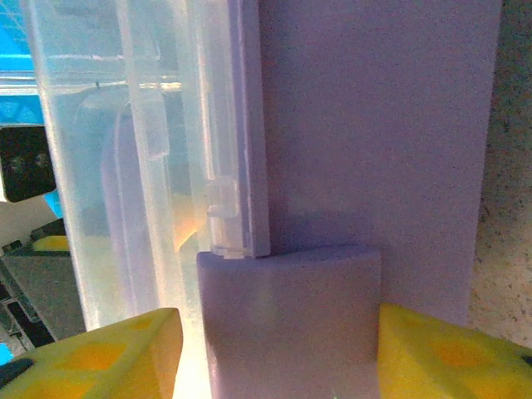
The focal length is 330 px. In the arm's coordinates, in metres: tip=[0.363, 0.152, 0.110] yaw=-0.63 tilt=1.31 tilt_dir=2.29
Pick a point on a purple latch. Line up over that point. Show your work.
Purple latch: pixel (287, 316)
Spot straight below the gripper: (272, 323)
Offset right in the picture: about 0.012 m
Offset up in the picture: about 0.010 m
Picture right, in the arm's axes = (cos(yaw), sin(yaw)) = (cos(-0.63), sin(-0.63)) = (0.808, -0.589)
Picture up, in the arm's axes = (-sin(yaw), cos(yaw)) = (0.589, 0.808)
Move = offset right * picture right + offset up * picture up = 0.012 * (0.808, -0.589) + 0.010 * (0.589, 0.808) = (0.016, 0.001) m
Target = tip + move = (0.363, 0.152) + (0.016, 0.001) = (0.379, 0.153) m
Distance to move = sqrt(0.016^2 + 0.001^2) = 0.016 m
Lined up before the move (within 0.02 m)? 0.016 < 0.02, so yes
